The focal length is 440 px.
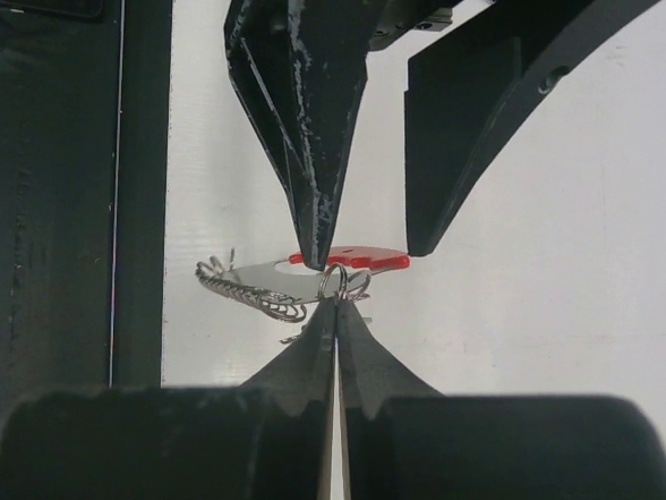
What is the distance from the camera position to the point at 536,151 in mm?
451

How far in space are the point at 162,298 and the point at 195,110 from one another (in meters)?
0.15

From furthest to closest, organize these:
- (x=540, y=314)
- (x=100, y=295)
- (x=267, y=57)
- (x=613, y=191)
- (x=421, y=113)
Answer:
(x=613, y=191)
(x=540, y=314)
(x=100, y=295)
(x=421, y=113)
(x=267, y=57)

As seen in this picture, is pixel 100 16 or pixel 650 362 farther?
pixel 650 362

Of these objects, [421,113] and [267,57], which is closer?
[267,57]

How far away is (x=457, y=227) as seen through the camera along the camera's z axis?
0.42 meters

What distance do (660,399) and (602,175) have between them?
0.26m

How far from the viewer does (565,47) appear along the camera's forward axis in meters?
0.12

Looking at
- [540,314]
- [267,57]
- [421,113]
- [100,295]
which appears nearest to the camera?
[267,57]

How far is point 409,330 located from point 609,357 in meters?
0.24

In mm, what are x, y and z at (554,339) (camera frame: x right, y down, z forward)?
(226, 91, 443)

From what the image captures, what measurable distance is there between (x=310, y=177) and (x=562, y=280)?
404 millimetres

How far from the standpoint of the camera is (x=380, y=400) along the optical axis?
6.9 cm

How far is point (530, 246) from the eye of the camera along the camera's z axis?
1.450ft

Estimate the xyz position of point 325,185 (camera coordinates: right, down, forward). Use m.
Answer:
(-0.002, -0.019, 0.133)

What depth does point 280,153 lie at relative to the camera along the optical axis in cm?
16.0

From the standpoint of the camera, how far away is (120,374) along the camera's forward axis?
0.33m

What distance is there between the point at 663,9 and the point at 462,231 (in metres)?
0.39

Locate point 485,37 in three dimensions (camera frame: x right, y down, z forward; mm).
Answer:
(45, -62, 130)

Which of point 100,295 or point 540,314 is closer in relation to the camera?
point 100,295

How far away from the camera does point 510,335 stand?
1.406ft

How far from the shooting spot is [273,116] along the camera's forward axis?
0.16 metres

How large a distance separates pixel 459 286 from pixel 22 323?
1.160 ft
